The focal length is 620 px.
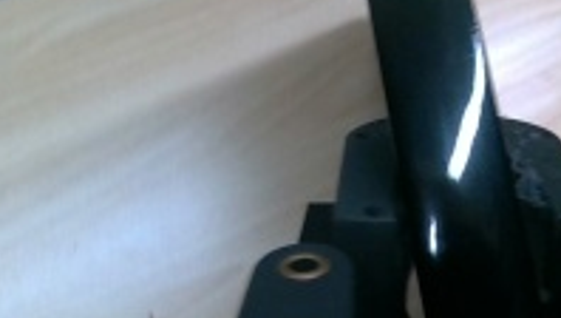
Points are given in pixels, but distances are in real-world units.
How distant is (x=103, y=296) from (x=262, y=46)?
0.166m

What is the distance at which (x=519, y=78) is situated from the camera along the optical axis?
389mm

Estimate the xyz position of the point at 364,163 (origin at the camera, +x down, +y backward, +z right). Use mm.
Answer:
(1, -97, 13)

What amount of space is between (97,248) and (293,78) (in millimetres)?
144

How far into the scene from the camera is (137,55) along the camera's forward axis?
0.372 meters

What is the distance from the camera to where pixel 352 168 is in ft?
0.311

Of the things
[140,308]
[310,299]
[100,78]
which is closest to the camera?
[310,299]

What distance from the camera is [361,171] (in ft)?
0.308

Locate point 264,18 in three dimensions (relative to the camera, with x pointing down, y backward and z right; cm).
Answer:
(-8.6, -38.4, -0.8)

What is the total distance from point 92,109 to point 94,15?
5.7cm

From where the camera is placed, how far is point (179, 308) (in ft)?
1.112

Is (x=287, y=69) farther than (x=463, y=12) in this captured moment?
Yes

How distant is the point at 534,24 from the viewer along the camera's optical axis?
400 mm

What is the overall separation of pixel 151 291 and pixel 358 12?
20.6 cm

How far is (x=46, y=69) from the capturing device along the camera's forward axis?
366 millimetres

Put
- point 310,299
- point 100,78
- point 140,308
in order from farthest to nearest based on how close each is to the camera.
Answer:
point 100,78 > point 140,308 > point 310,299

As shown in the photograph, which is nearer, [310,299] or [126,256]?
[310,299]

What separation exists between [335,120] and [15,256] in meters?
0.185

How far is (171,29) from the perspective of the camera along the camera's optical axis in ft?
1.238

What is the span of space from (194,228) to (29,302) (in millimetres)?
87

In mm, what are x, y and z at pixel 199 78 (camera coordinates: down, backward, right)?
(-47, -372, -45)

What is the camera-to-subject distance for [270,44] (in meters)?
0.380

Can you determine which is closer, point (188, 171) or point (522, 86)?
point (188, 171)
